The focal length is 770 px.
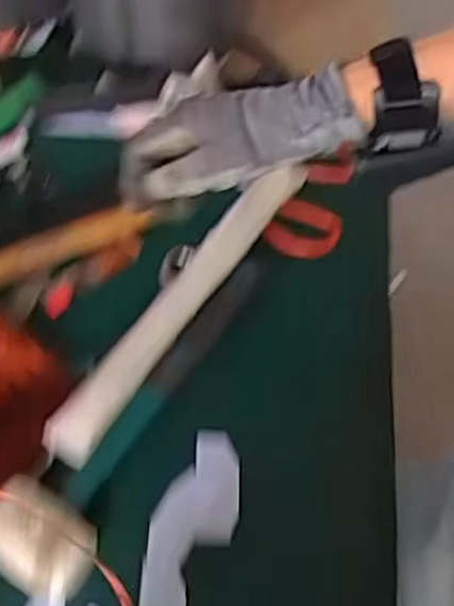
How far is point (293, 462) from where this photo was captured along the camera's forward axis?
0.747m

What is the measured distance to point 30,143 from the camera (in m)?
0.664

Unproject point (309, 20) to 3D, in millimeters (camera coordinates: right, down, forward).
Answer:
(91, -311, 860)

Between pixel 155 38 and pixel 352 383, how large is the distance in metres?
0.360

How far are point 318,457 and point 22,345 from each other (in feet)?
1.088

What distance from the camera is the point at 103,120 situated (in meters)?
0.679

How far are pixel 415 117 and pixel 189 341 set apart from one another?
23.8cm

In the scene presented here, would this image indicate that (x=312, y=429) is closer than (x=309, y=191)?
No

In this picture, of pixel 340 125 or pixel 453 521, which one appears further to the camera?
pixel 453 521

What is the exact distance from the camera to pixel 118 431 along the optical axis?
0.545 m

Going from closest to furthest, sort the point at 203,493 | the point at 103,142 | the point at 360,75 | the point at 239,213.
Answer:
the point at 360,75 → the point at 203,493 → the point at 239,213 → the point at 103,142

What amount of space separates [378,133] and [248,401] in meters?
0.346

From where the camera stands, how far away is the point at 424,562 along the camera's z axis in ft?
1.911

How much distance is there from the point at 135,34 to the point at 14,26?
0.408 feet

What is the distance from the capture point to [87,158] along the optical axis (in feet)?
2.257

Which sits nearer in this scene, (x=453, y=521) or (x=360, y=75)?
(x=360, y=75)

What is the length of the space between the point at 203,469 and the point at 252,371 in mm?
196

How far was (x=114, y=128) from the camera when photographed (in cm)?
68.2

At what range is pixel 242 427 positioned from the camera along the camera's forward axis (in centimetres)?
73.9

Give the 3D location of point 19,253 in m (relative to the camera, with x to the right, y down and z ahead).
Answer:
(-0.166, -0.040, 0.610)

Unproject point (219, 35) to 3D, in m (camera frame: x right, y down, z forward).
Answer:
(-0.007, -0.238, 0.692)

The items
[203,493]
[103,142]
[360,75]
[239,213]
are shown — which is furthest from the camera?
[103,142]

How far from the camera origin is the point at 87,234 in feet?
2.043
